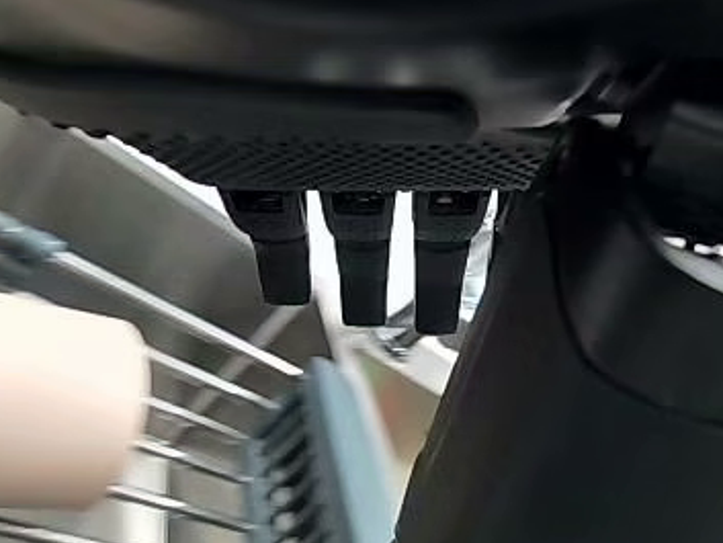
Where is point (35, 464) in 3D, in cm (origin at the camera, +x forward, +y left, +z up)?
(22.4, 11.2, -6.7)

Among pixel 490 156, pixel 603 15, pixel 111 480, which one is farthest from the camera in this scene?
pixel 111 480

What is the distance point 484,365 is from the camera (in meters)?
0.07

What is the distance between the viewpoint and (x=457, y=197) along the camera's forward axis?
125 millimetres

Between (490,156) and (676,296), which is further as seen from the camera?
(490,156)

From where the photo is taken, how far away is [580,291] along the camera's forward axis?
6.2 centimetres

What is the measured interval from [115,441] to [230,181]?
0.18 meters

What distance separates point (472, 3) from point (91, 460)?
0.23 metres

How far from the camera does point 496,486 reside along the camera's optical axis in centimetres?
7.4

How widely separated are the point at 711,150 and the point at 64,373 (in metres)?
0.23

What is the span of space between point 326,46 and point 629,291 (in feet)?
0.12

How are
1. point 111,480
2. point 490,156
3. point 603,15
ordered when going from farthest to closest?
point 111,480, point 490,156, point 603,15

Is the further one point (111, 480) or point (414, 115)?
point (111, 480)

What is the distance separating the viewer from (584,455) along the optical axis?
6.6 cm

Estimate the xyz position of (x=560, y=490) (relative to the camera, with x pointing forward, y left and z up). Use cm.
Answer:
(6.9, -2.3, -2.5)

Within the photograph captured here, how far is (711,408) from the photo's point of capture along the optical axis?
6.0 cm

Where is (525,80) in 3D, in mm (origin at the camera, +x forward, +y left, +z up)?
(54, -14, 17)

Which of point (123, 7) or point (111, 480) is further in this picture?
point (111, 480)

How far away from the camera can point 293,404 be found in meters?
0.40

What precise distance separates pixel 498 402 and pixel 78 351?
205 mm

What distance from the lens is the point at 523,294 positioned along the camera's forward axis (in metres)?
0.07

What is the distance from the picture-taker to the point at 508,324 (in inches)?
2.78

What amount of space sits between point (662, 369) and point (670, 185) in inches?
0.73
